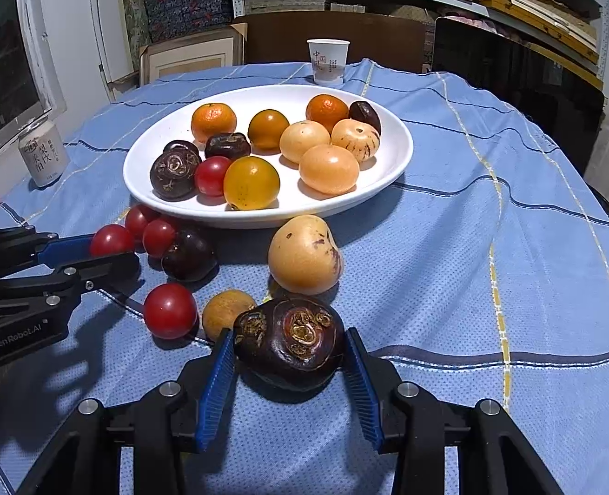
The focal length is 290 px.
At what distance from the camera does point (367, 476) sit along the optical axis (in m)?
0.090

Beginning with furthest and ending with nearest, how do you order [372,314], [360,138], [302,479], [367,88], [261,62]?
[261,62] > [367,88] > [360,138] > [372,314] > [302,479]

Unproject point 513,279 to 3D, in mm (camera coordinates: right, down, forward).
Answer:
(147, 20, 161)

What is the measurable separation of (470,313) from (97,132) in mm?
549

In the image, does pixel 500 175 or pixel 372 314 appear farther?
pixel 500 175

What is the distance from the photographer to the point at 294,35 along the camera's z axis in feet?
3.499

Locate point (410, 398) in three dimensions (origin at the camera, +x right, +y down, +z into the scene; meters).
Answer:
(0.031, 0.042, 0.069)

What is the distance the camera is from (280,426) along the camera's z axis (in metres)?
0.107

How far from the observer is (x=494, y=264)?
171 millimetres

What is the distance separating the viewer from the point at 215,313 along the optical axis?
12.9 cm

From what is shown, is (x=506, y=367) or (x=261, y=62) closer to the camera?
(x=506, y=367)

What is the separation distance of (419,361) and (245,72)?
0.636 m

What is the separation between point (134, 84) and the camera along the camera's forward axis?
126.6 centimetres

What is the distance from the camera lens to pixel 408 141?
0.217m

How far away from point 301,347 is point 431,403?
54mm

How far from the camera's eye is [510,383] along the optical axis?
113 millimetres

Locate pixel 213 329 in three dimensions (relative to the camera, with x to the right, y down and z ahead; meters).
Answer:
(-0.043, 0.039, 0.127)

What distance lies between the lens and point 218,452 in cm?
9.8

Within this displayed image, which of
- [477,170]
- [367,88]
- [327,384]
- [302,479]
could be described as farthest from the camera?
[367,88]

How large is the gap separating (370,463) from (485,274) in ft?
0.456

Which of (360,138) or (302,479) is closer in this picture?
(302,479)

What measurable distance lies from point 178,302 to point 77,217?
190 millimetres

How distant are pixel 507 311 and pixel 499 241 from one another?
2.52 inches
